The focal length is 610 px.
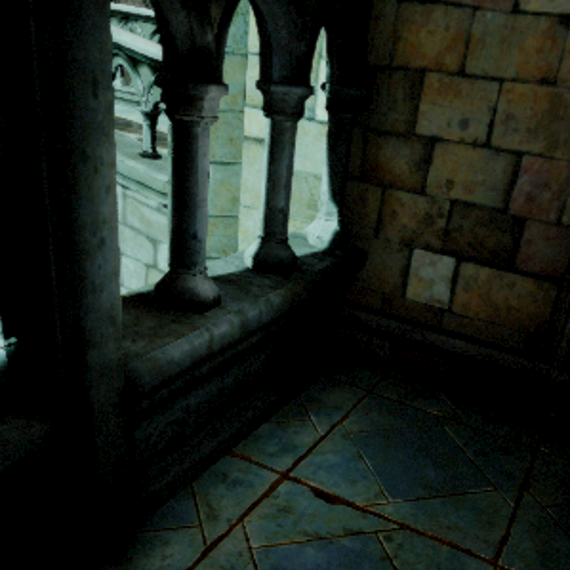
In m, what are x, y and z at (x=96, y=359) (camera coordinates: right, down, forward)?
(-0.81, 0.33, 2.67)

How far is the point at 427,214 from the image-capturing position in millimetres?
5117

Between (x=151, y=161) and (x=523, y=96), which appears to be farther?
(x=151, y=161)

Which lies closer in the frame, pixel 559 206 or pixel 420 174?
pixel 559 206

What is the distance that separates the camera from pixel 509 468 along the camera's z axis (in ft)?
13.3

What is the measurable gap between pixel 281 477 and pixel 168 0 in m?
2.68

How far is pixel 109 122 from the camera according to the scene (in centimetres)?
246

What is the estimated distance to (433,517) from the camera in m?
3.51

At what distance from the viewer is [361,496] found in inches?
143

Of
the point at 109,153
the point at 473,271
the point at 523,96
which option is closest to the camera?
the point at 109,153

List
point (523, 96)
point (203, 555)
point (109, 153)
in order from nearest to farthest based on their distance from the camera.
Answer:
point (109, 153), point (203, 555), point (523, 96)

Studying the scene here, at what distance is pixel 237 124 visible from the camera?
5.80m

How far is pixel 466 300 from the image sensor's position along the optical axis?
16.8 ft

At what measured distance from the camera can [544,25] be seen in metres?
4.39

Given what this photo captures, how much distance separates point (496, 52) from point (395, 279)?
1.90 meters

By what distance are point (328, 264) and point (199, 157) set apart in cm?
169

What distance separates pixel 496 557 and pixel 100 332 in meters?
2.45

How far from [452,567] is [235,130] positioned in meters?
4.19

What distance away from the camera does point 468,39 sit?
4.66 meters

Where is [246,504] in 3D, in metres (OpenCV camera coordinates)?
(-0.22, 1.31, 3.50)

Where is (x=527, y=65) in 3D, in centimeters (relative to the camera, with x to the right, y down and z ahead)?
(174, -154, 450)

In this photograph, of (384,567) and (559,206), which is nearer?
(384,567)

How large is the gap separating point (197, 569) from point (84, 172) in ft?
6.51
